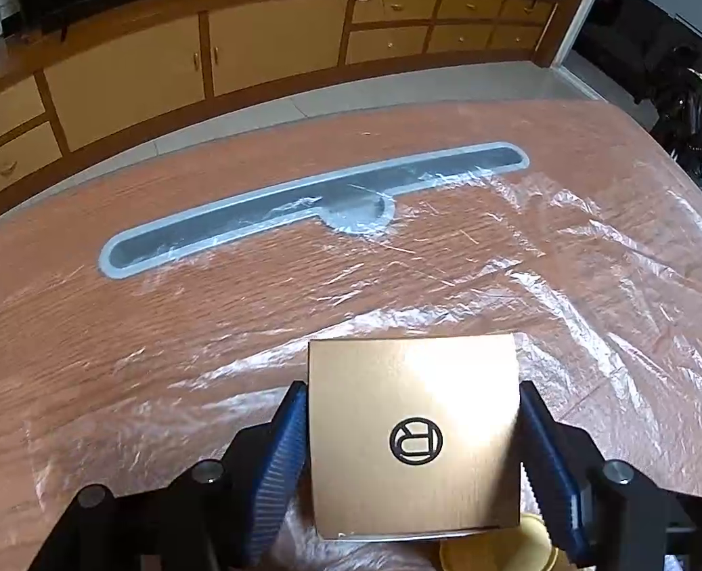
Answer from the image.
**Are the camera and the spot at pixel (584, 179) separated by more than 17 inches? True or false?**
false

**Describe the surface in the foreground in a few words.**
Wood-look tabletop under clear plastic

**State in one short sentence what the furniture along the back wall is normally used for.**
It is used for storing household items.

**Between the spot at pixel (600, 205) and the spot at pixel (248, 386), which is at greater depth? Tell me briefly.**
Looks like the spot at pixel (600, 205).

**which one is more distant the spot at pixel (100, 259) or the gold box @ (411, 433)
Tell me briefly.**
The spot at pixel (100, 259) is farther.

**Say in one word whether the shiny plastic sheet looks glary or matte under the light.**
Glary

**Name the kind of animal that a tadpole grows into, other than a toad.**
A frog

